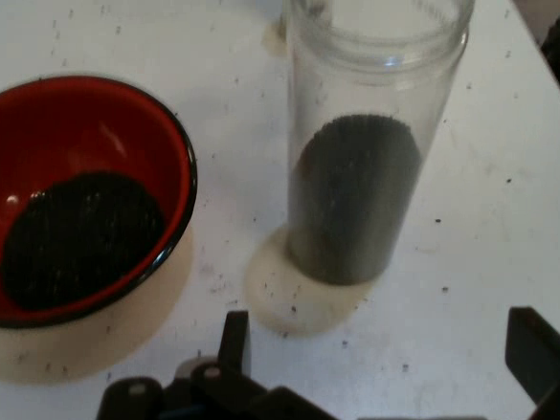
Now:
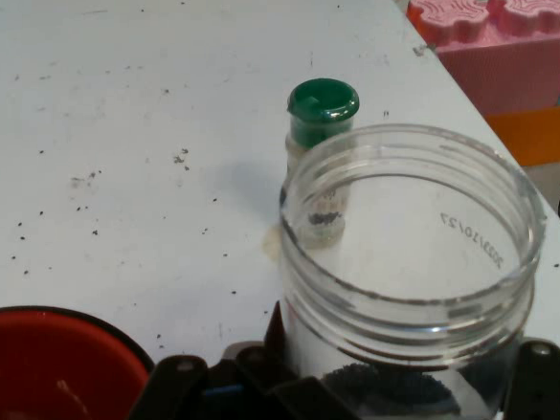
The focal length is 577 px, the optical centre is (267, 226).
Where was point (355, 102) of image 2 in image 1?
out of view
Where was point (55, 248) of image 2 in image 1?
[85, 44]
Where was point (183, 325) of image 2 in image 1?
[196, 105]
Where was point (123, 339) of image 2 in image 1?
[149, 99]
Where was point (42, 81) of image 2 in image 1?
out of view
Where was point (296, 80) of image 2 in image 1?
out of view
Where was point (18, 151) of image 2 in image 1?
out of view
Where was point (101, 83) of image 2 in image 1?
out of view
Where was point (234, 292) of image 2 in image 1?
[236, 80]
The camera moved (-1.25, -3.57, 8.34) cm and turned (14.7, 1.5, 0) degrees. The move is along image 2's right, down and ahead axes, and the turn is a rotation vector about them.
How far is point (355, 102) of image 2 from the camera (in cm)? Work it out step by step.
Match in image 1: out of view, so can't triangulate
Estimated depth ≈ 30.0 cm
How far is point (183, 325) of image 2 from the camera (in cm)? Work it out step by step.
Match in image 1: (196, 105)
Lens distortion: small
With the camera's turn undone = (196, 105) rotated by (-14.7, -1.5, 0) degrees = (182, 255)
Disparity in y = 255 − 325 = -70 px
Pixels from centre = 255 − 226 = 29 px
Depth = (focal length × move down − pixels from centre × move ahead) ÷ disparity = (577 × (-3.57) − 29 × 8.34) ÷ (-70) = (-2059.89 − 241.86) ÷ (-70) = -2301.75 ÷ (-70) = 32.9 cm
